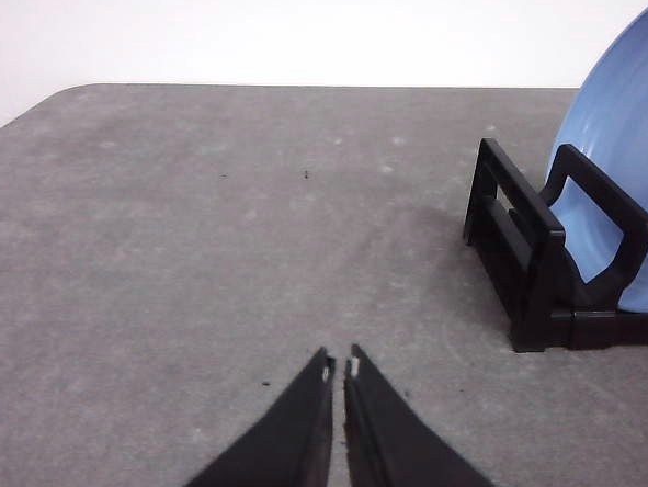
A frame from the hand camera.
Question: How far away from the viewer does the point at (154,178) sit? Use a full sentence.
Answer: The camera is separated from the point at (154,178) by 461 millimeters.

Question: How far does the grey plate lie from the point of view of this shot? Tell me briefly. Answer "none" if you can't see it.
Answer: none

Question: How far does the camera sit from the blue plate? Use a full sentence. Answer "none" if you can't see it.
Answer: The distance from the camera to the blue plate comes out to 324 millimeters.

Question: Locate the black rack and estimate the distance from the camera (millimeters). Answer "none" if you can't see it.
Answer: (545,264), 247 millimeters

